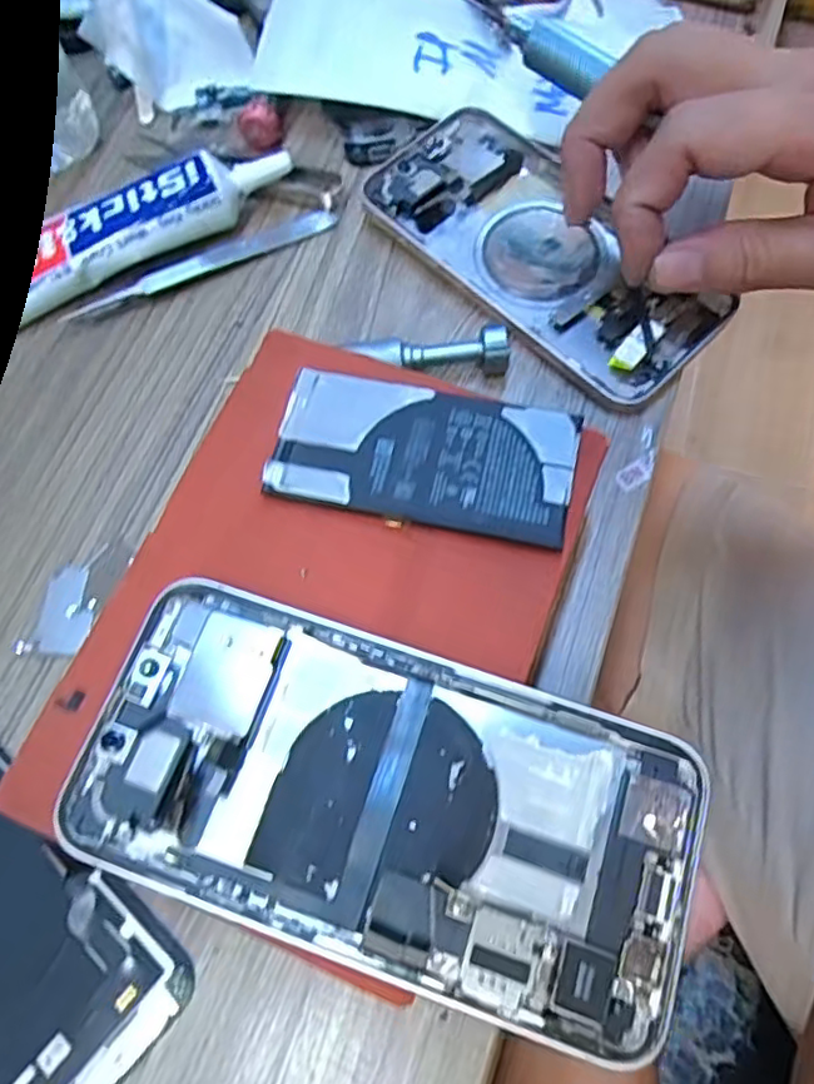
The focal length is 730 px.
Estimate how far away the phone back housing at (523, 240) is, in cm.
28.7
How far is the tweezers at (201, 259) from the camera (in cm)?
29.6
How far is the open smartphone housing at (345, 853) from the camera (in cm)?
17.7
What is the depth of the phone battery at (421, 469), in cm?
21.3
